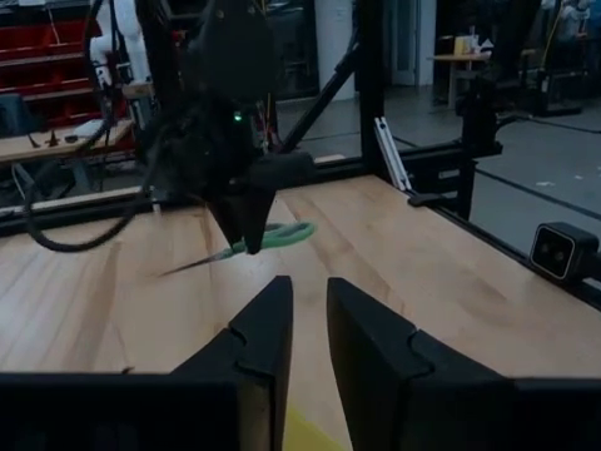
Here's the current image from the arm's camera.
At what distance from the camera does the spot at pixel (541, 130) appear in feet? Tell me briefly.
15.5 feet or so.
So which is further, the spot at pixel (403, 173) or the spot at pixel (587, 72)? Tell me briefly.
The spot at pixel (587, 72) is farther.
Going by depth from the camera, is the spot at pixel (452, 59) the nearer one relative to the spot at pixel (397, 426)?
No.
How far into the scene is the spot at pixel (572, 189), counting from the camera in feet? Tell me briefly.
Around 9.9 feet.
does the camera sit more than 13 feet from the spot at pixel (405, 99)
Yes.
